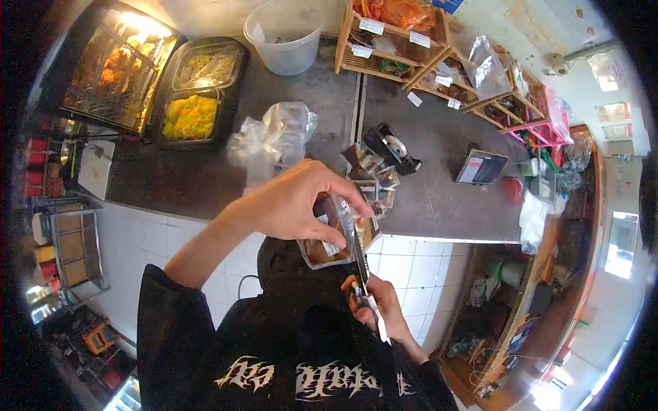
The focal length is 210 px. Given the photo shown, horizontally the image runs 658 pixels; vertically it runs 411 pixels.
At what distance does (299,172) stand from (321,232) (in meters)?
0.068

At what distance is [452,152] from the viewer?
786 millimetres

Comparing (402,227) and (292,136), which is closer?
(292,136)

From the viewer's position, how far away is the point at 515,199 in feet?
2.761

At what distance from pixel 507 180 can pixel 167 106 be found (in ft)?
5.276

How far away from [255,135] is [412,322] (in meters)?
1.959

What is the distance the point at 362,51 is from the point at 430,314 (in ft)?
6.913

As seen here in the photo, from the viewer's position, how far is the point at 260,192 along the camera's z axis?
0.194 m

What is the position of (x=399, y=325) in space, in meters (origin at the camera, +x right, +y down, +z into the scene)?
(0.102, 0.191, 0.281)

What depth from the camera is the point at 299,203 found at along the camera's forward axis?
201 mm

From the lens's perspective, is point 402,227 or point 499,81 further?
point 402,227

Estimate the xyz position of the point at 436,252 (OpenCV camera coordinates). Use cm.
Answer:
(89.9, 42.3, 168.6)

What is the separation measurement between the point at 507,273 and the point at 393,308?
183.4 centimetres

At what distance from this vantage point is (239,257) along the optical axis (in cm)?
148.6

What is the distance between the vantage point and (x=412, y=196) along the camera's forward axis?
75.6cm

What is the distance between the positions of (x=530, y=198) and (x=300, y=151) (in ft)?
4.131

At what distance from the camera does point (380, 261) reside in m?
1.604

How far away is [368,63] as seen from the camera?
2.256ft

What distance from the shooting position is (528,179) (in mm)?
823

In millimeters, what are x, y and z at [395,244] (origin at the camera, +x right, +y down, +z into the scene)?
(480, 322, 1611)
